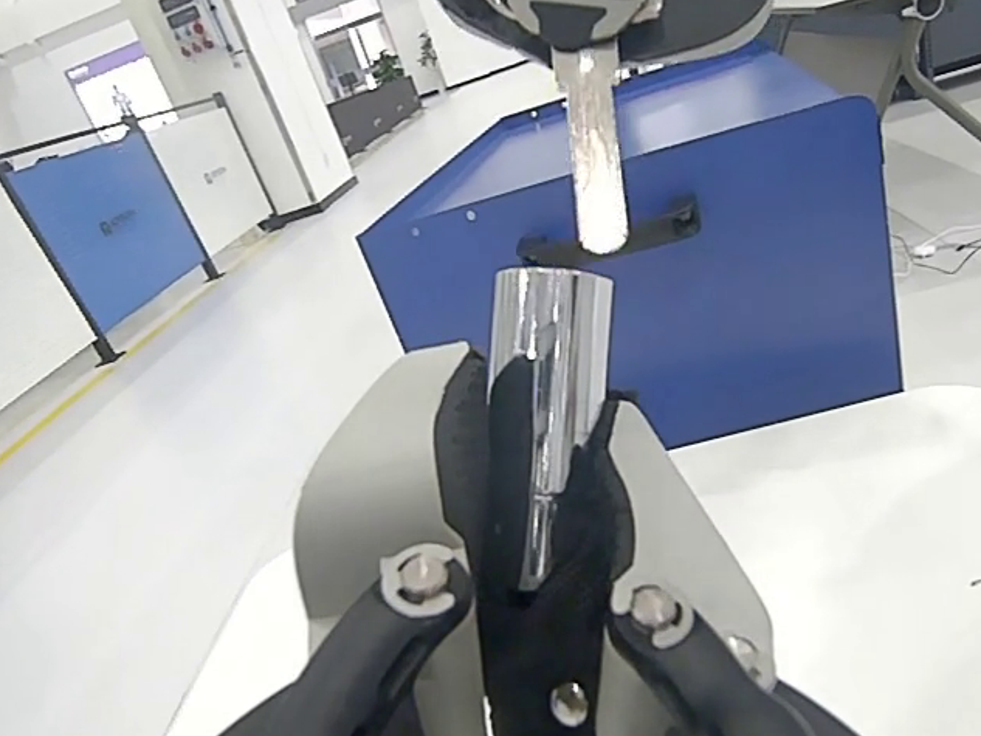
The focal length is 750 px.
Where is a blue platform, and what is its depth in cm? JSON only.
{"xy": [752, 323], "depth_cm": 59.0}
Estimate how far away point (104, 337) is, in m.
4.008
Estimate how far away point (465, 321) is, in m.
0.635
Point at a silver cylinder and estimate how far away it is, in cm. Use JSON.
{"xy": [552, 316], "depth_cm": 12.1}
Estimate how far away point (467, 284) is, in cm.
61.9
